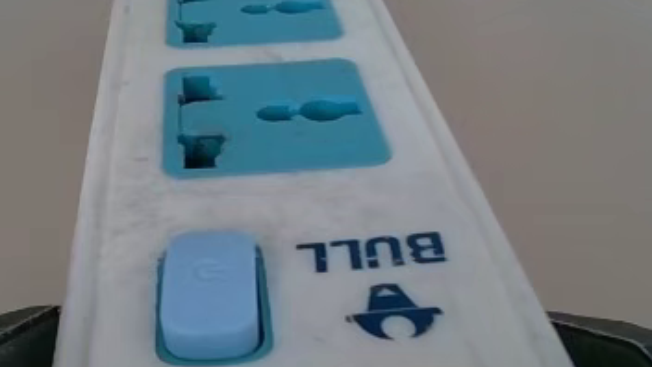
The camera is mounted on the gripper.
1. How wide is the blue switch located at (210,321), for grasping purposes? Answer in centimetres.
1.0 centimetres
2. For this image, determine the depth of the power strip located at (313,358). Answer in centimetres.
7.5 centimetres
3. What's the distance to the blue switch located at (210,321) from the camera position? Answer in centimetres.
7.5 centimetres
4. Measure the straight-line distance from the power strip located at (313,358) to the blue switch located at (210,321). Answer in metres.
0.011 metres
